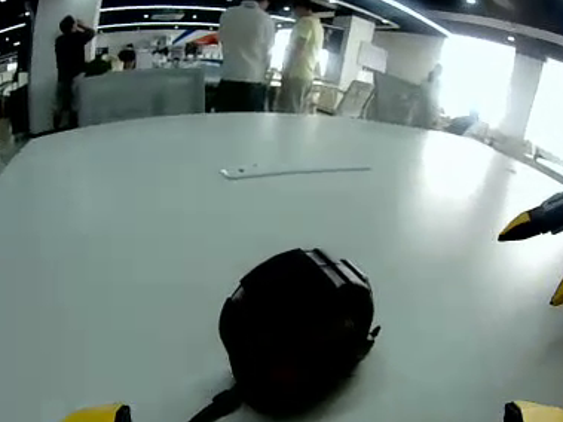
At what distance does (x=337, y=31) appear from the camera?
5600 millimetres

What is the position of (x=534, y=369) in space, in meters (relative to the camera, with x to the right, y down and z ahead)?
(0.205, 0.127, 0.172)

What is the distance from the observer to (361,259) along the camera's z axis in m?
0.30

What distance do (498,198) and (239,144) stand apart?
0.53 metres

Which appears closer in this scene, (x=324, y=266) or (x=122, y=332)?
(x=324, y=266)

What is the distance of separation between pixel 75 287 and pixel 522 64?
5.61 metres

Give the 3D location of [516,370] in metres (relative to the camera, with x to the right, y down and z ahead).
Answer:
(0.183, 0.124, 0.174)

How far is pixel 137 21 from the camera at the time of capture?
184.15 inches

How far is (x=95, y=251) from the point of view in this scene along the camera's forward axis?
11.11 inches

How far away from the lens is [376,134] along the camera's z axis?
859 mm

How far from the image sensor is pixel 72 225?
323 mm

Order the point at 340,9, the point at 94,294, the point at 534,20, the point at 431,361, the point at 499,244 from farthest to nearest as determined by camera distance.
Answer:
the point at 340,9 > the point at 534,20 > the point at 499,244 > the point at 94,294 > the point at 431,361

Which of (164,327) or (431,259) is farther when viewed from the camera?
(431,259)

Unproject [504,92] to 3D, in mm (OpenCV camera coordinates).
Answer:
(3430, -2066, 3886)

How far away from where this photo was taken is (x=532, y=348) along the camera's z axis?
0.630 ft

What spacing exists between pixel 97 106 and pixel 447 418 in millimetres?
1265

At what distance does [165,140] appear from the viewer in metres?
0.64

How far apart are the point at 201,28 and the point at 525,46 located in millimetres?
5622

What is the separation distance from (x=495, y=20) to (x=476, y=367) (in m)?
5.63

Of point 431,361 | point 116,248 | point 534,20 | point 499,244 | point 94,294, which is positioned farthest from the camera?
point 534,20

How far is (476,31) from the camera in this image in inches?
160.66

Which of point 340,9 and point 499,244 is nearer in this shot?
point 499,244

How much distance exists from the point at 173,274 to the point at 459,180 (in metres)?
0.58
